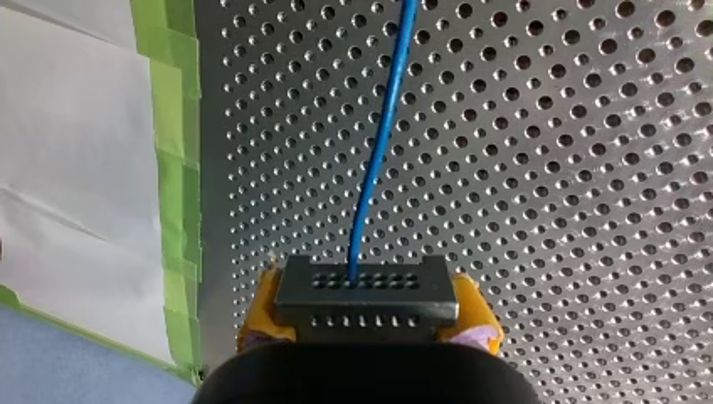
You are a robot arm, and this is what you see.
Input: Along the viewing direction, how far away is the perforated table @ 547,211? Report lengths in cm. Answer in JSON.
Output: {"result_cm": 34.9}
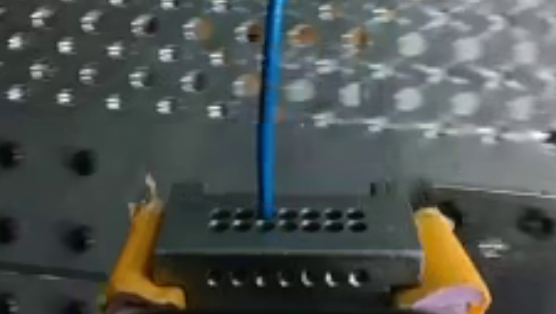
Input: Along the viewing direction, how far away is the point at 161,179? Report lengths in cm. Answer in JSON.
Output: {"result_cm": 28.5}
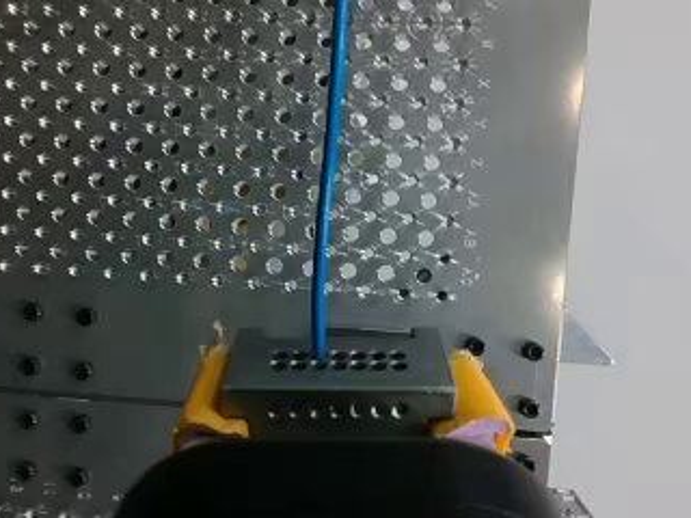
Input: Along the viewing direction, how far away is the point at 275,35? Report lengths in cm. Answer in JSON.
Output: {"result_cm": 34.5}
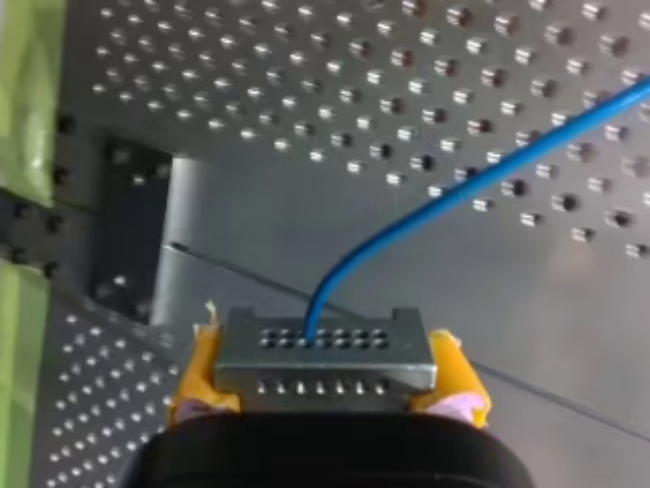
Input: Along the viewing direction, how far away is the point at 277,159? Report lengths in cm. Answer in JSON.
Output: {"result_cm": 30.0}
